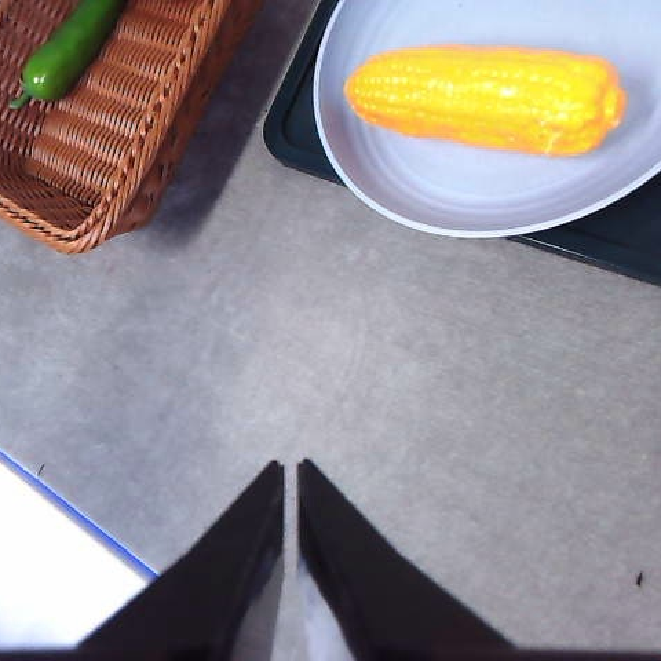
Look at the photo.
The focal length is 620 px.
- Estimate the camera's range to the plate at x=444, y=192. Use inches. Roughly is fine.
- 13 in.
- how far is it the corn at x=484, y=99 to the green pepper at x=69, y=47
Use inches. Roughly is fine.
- 12 in.
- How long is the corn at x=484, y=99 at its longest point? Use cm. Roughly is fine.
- 14 cm.
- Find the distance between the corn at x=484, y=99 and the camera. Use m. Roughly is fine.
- 0.28 m.
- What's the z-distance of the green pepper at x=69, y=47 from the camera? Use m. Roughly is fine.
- 0.44 m.
